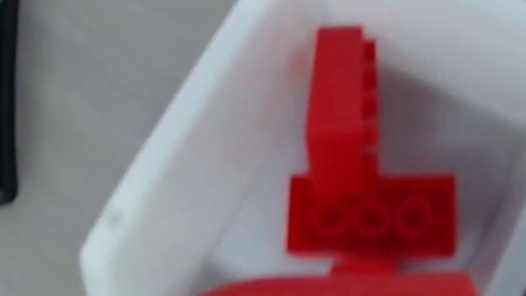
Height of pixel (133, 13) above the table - 0.0 inches
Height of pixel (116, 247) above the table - 3.0 inches
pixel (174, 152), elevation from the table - 3.0 inches
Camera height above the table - 9.1 inches
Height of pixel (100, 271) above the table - 2.9 inches
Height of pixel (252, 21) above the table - 3.1 inches
